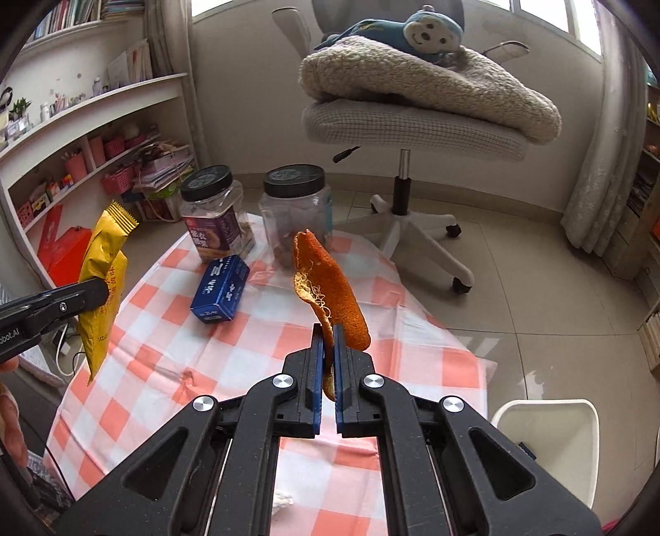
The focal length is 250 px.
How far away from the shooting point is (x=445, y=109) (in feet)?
1.140

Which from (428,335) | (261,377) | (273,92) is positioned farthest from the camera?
(273,92)

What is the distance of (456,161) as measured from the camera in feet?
3.353

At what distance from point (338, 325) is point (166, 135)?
1537mm

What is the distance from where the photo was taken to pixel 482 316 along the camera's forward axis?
652 millimetres

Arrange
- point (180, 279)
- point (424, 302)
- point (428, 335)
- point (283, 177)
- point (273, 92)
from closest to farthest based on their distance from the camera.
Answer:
point (428, 335)
point (283, 177)
point (180, 279)
point (424, 302)
point (273, 92)

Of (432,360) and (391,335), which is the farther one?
(391,335)

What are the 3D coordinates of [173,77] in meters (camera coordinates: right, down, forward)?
(-0.725, -0.886, 0.745)

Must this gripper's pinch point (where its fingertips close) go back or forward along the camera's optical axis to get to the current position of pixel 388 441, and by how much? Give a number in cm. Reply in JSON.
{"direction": "back", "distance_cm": 7.5}

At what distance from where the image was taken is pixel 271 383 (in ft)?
0.254

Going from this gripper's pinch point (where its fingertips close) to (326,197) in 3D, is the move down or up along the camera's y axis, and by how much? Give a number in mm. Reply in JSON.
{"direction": "up", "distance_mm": 147}

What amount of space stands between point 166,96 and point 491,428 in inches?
56.17

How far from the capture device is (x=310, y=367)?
0.090 meters

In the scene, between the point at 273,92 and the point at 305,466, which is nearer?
the point at 305,466

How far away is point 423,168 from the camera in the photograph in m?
1.093

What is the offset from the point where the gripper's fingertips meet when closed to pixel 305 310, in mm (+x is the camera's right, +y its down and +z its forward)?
(-37, 24, 240)

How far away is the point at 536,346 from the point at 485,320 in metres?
0.201

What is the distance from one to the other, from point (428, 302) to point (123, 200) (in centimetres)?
161.3

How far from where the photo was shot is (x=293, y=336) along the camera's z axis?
33.9 cm

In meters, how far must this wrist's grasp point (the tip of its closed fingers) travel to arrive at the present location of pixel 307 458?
0.189

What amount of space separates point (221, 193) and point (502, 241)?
1.064 meters

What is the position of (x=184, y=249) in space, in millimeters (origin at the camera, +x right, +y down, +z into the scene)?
(-325, -45, 502)

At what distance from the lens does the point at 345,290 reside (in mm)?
134

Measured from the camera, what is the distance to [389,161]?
43.99 inches

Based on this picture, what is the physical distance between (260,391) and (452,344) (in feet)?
1.031

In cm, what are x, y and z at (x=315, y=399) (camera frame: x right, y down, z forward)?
(-0.5, 4.2, 7.5)

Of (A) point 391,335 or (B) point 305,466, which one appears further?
(A) point 391,335
